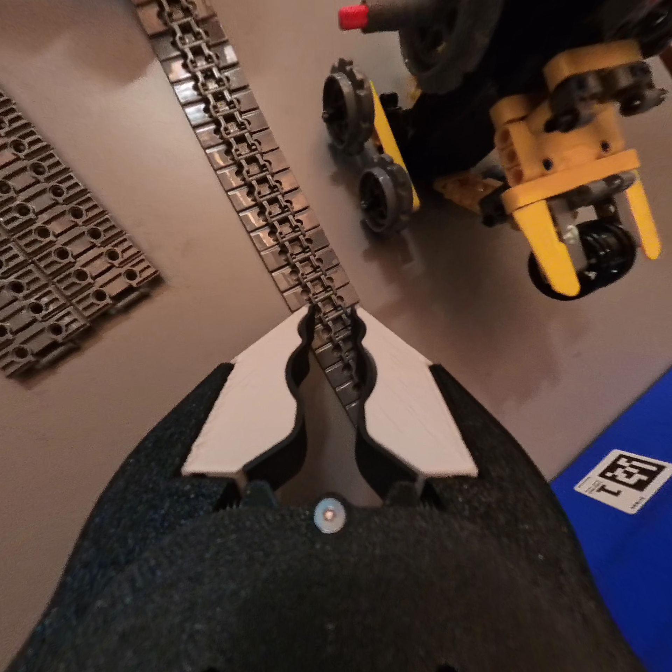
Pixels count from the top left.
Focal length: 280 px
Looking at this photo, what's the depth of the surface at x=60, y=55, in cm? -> 13.8 centimetres
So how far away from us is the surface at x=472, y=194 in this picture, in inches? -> 6.0 inches
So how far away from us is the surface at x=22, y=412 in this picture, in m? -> 0.128 metres
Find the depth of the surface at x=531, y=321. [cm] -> 19.1 centimetres
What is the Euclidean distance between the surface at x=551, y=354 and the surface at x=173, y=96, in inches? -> 10.9 inches
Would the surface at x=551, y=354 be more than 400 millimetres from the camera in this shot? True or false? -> False
